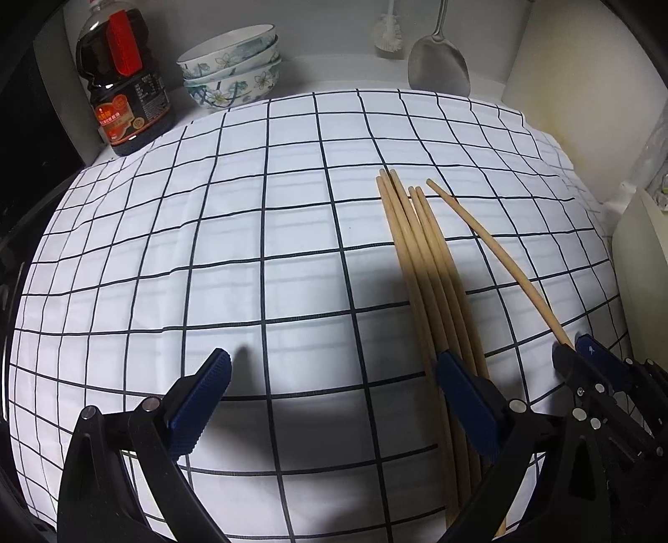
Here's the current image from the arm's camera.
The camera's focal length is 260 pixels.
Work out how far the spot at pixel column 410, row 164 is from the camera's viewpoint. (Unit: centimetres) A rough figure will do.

19 cm

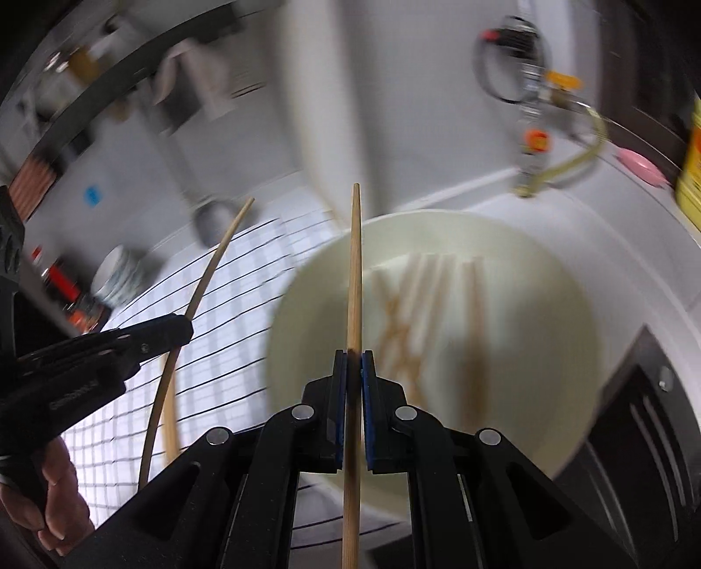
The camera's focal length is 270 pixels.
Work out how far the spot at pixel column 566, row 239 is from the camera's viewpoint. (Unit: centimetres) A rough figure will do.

31 cm

